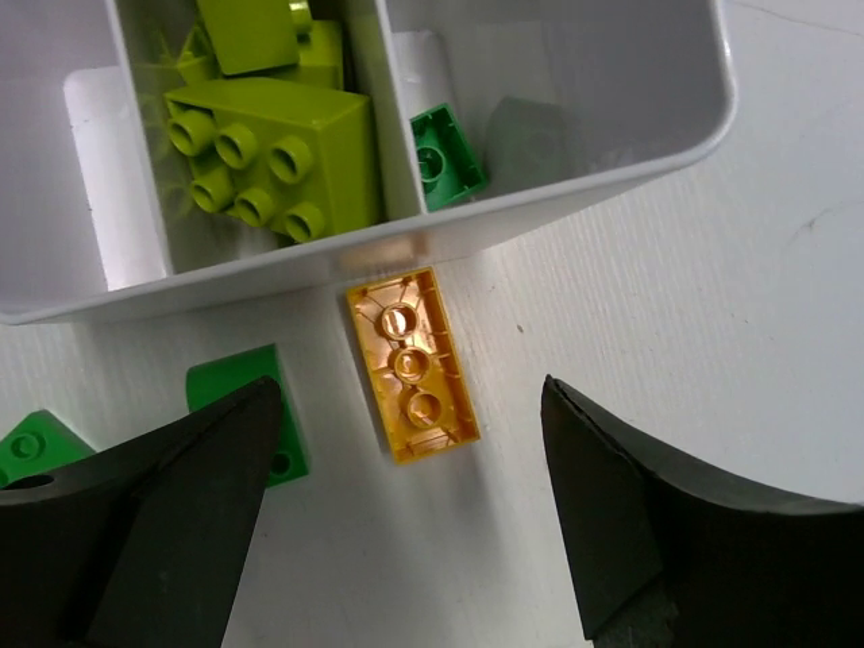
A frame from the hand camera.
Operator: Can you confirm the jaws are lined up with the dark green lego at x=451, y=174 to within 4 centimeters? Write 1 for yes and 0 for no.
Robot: 1
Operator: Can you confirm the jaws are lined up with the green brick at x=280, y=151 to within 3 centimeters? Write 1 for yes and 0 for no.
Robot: 0
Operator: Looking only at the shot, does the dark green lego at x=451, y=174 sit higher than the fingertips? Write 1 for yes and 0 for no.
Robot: 1.
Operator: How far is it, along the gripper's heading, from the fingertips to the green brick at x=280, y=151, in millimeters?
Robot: About 21 millimeters.
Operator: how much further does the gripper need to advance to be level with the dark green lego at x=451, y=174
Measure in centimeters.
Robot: About 8.4 centimeters.
